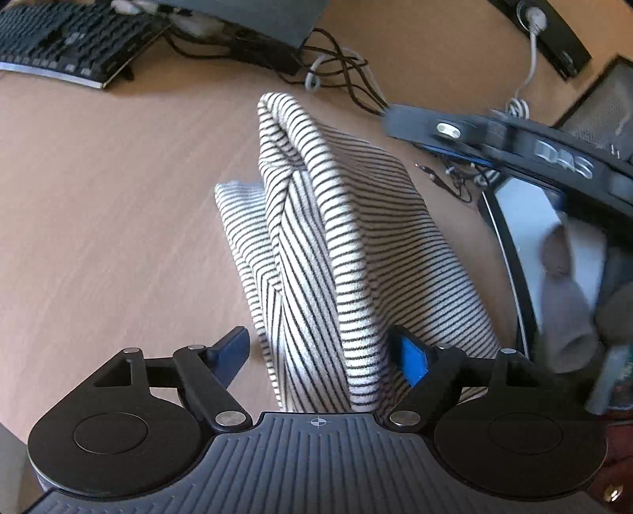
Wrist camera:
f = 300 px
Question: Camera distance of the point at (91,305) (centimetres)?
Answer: 12.5

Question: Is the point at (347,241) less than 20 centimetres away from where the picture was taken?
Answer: yes

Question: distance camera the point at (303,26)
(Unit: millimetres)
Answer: 214

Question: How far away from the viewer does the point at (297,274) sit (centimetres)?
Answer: 13.1

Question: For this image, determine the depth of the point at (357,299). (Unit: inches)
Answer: 4.6

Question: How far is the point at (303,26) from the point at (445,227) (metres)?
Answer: 0.288

